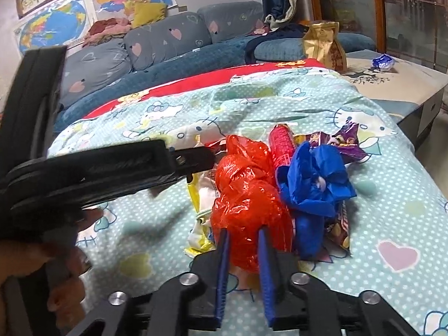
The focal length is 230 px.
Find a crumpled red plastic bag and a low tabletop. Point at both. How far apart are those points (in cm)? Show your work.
Crumpled red plastic bag: pixel (248, 198), depth ≈ 13.4 cm
Low tabletop: pixel (408, 82), depth ≈ 76.3 cm
Offset across the image ≈ 88.6 cm
Depth offset = 76.3 - 13.4 = 62.9 cm
Distance = √(offset across the image² + depth offset²) = √(88.6² + 62.9²) = 108.7 cm
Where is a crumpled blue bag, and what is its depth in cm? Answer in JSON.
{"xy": [315, 183], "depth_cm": 15.0}
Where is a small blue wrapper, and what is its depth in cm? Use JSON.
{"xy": [384, 62], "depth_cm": 85.6}
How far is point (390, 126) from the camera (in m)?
0.271
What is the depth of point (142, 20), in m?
2.007
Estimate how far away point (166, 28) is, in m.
2.051
